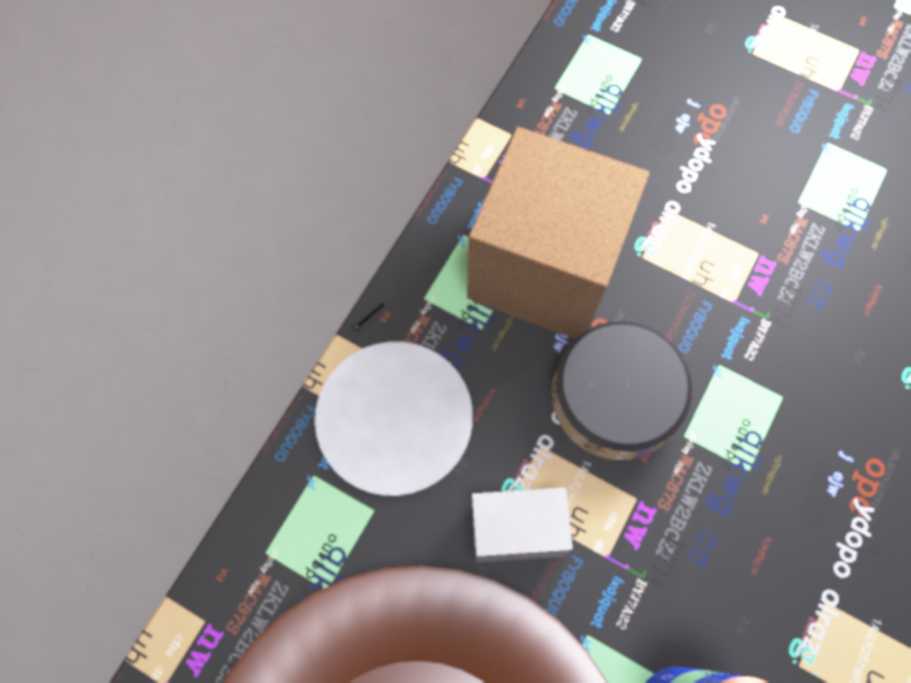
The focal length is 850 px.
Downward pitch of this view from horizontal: 71°
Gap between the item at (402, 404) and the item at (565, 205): 5 cm
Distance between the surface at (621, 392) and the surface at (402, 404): 14 cm
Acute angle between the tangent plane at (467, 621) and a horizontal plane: 9°
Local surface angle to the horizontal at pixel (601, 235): 0°
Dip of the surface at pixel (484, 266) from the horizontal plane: 90°
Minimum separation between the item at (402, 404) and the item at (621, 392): 5 cm
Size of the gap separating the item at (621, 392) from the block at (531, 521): 4 cm
